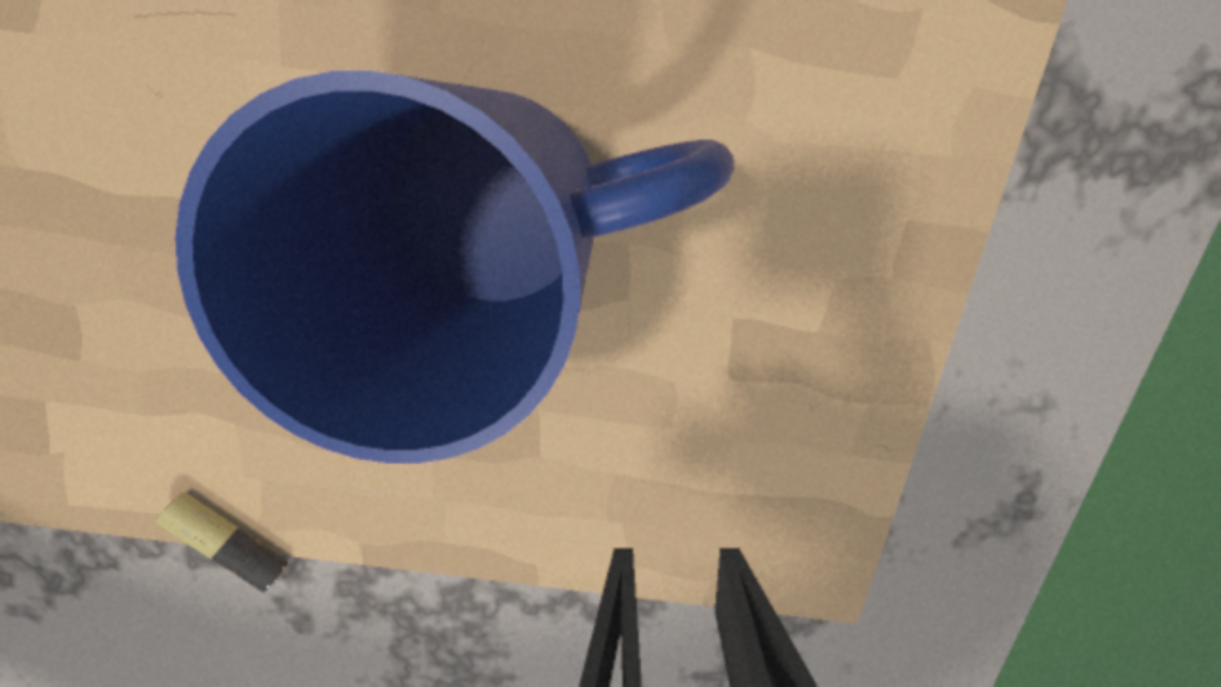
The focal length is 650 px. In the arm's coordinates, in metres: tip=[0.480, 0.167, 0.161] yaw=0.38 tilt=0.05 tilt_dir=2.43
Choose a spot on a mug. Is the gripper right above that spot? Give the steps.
Mug: pixel (405, 254)
Spot straight below the gripper: (641, 294)
Error right in the picture ≈ -0.080 m
Error up in the picture ≈ 0.016 m
Picture right, in the arm's axes = (cos(yaw), sin(yaw)) = (cos(0.38), sin(0.38)) = (0.929, 0.371)
Picture up, in the arm's axes = (-sin(yaw), cos(yaw)) = (-0.371, 0.929)
Move = error right × picture right + error up × picture up = -0.080 × (0.929, 0.371) + 0.016 × (-0.371, 0.929) = (-0.080, -0.015) m
Goal = tip + move = (0.480, 0.167) + (-0.080, -0.015) = (0.400, 0.152) m
Length of the move = √((-0.080)² + (-0.015)²) = 0.081 m
Lined up (within 0.02 m)? 0.081 ≥ 0.02, so no
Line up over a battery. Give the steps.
Battery: pixel (222, 542)
Spot straight below the gripper: (641, 294)
Error right in the picture ≈ -0.162 m
Error up in the picture ≈ -0.099 m
Picture right, in the arm's axes = (cos(yaw), sin(yaw)) = (cos(0.38), sin(0.38)) = (0.929, 0.371)
Picture up, in the arm's axes = (-sin(yaw), cos(yaw)) = (-0.371, 0.929)
Move = error right × picture right + error up × picture up = -0.162 × (0.929, 0.371) + (-0.099) × (-0.371, 0.929) = (-0.114, -0.152) m
Goal = tip + move = (0.480, 0.167) + (-0.114, -0.152) = (0.366, 0.015) m
Length of the move = √((-0.114)² + (-0.152)²) = 0.190 m
Lined up already (within 0.02 m)? 0.190 ≥ 0.02, so no
